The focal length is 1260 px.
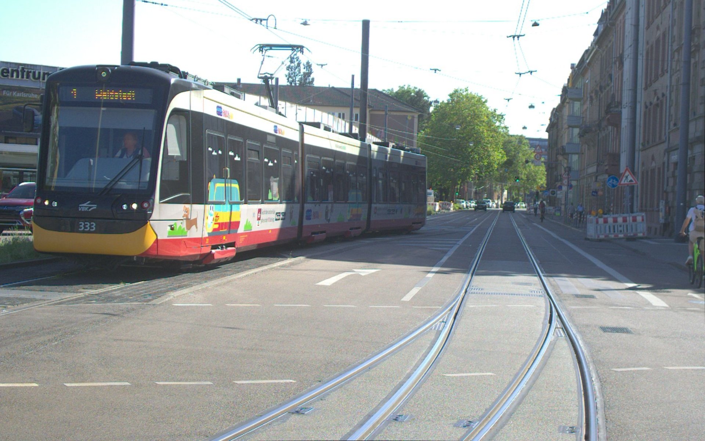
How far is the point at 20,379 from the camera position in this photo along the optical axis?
1040 cm

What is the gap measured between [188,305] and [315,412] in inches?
312

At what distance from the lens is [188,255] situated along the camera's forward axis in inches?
813

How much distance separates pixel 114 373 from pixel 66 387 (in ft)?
3.20

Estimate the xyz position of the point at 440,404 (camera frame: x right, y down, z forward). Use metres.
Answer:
(0.72, 1.49, 10.07)

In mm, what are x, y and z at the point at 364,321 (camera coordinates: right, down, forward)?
(186, 1344, 16135)

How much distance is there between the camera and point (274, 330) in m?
14.7

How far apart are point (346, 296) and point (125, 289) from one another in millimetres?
3457

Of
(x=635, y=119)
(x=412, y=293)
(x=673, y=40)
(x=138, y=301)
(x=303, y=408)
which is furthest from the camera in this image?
(x=635, y=119)

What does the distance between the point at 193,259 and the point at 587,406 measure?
11.5 meters

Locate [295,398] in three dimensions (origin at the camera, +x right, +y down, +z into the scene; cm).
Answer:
(-44, 146, 1009)

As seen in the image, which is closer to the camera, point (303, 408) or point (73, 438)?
point (73, 438)

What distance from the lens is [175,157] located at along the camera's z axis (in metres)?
20.2

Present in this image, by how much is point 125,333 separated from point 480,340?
13.4ft

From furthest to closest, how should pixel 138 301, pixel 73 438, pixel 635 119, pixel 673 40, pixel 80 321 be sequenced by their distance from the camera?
pixel 635 119 > pixel 673 40 > pixel 138 301 > pixel 80 321 > pixel 73 438

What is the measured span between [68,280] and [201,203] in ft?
8.31

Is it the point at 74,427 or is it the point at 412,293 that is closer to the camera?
the point at 74,427

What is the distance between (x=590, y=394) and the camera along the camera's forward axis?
10.9 m

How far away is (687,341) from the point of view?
613 inches

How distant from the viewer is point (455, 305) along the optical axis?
1925cm

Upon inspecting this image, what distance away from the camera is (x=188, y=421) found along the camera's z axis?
351 inches

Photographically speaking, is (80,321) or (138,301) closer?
(80,321)

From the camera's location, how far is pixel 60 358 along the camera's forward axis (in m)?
11.6
